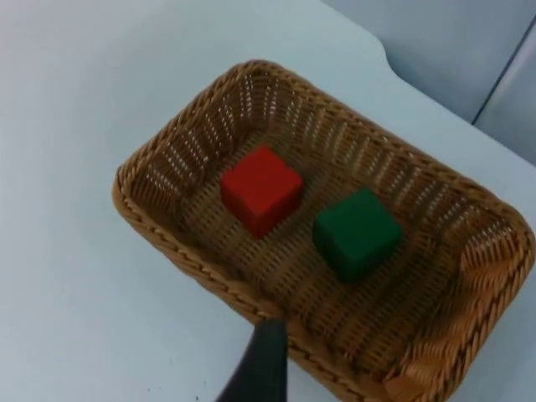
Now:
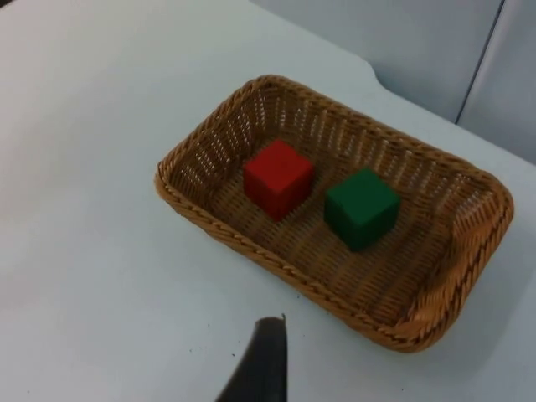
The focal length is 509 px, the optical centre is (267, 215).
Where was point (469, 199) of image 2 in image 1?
[483, 232]
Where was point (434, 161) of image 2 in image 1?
[446, 184]
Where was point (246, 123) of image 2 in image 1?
[229, 116]
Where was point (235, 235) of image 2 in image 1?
[204, 268]
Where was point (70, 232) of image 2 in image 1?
[19, 235]
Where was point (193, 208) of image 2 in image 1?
[157, 229]
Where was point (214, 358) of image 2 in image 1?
[175, 401]
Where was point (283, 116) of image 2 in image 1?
[273, 109]
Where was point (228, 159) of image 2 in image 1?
[205, 158]
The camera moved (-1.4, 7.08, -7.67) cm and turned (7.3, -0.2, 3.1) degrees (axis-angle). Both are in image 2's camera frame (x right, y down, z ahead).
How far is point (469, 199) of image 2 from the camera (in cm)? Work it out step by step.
In image 1: (483, 232)
Lens distortion: small
Corrected for the turn = (483, 232) rotated by (-7.3, 0.2, -3.1) degrees = (490, 286)
Disparity in y = 286 - 199 = 87 px
Pixels from centre = 286 - 215 = 71 px
Depth = (focal length × move down - pixels from centre × move ahead) / disparity = (509 × 7.08 - 71 × (-7.67)) / 87 = (3603.72 - (-544.57)) / 87 = 4148.29 / 87 = 47.7 cm
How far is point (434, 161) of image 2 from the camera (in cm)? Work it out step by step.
In image 1: (446, 184)
Lens distortion: small
Corrected for the turn = (446, 184) rotated by (-7.3, 0.2, -3.1) degrees = (448, 239)
Disparity in y = 239 - 161 = 78 px
Pixels from centre = 239 - 215 = 24 px
Depth = (focal length × move down - pixels from centre × move ahead) / disparity = (509 × 7.08 - 24 × (-7.67)) / 78 = (3603.72 - (-184.08)) / 78 = 3787.8 / 78 = 48.6 cm
